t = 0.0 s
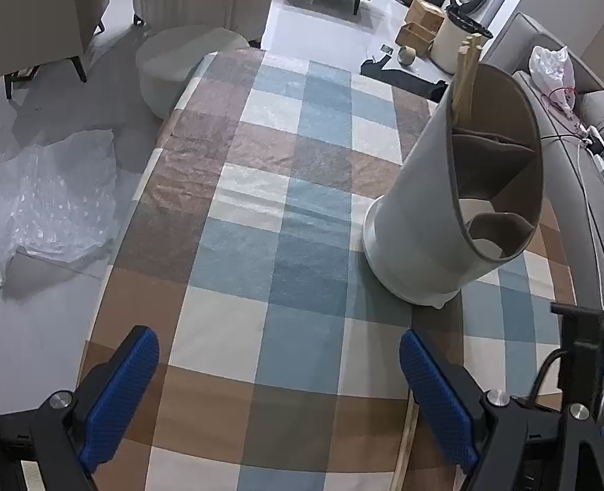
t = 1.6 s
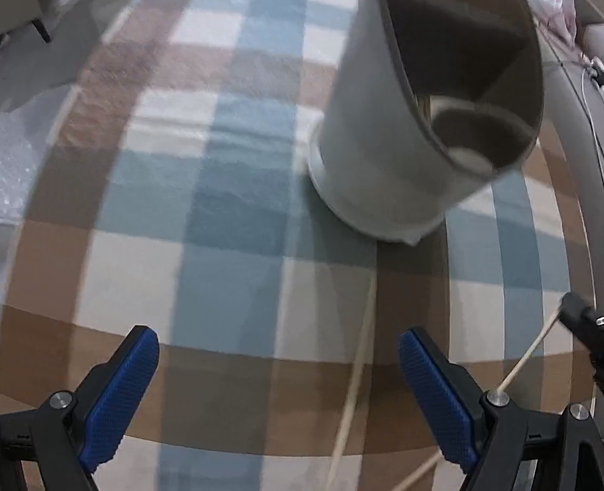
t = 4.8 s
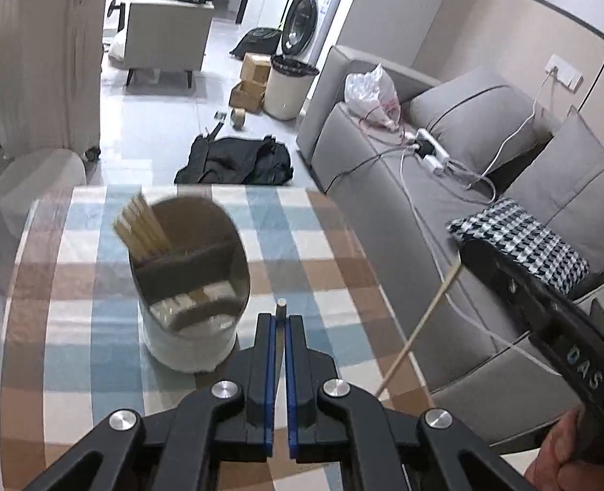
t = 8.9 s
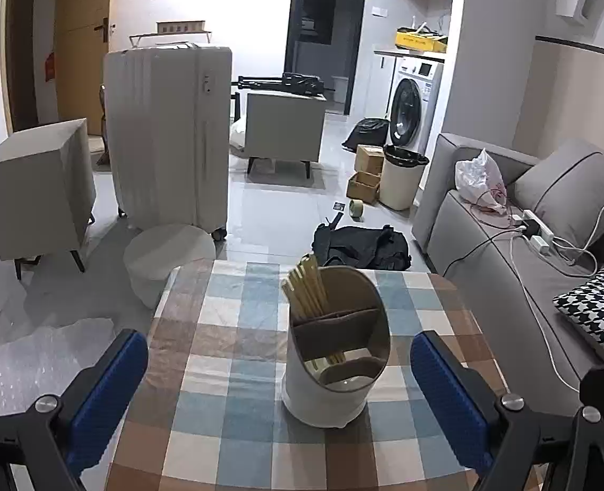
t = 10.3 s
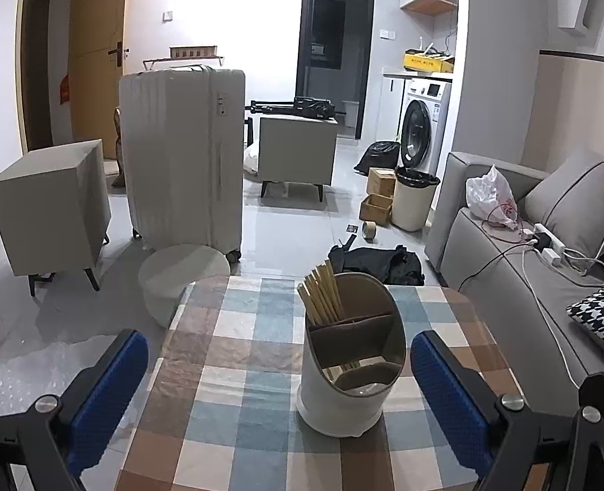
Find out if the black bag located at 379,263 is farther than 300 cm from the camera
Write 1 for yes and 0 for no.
0
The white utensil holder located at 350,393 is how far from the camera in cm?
31.3
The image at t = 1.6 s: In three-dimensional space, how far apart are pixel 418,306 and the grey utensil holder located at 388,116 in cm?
14.0
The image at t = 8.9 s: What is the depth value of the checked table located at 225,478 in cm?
29.4
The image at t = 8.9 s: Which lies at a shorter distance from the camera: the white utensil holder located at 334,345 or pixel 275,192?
white utensil holder located at 334,345
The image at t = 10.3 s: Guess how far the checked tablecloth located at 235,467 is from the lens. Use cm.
30.5
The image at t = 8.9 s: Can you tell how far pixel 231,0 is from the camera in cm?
211.0
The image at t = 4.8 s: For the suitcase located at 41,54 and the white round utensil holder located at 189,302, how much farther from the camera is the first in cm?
21.3
